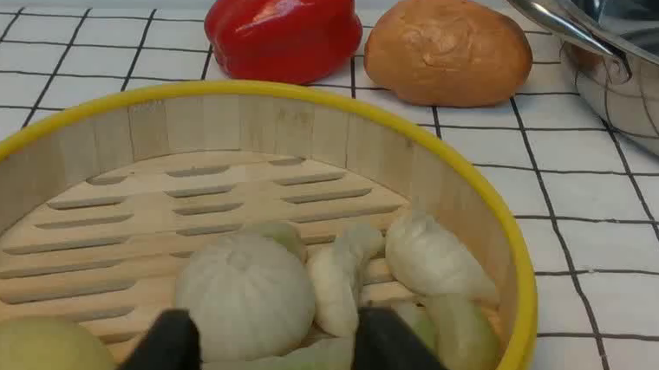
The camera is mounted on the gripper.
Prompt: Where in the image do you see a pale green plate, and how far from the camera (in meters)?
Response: I can't tell, because I don't see any pale green plate.

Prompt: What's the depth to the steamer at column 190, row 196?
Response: Roughly 0.350 meters.

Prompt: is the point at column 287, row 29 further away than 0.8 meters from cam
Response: No.

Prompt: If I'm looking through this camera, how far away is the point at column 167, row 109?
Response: Roughly 0.352 meters.

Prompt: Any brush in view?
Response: No.

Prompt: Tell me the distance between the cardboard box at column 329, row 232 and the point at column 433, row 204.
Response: I'd need a view that shows the cardboard box, and this one doesn't.

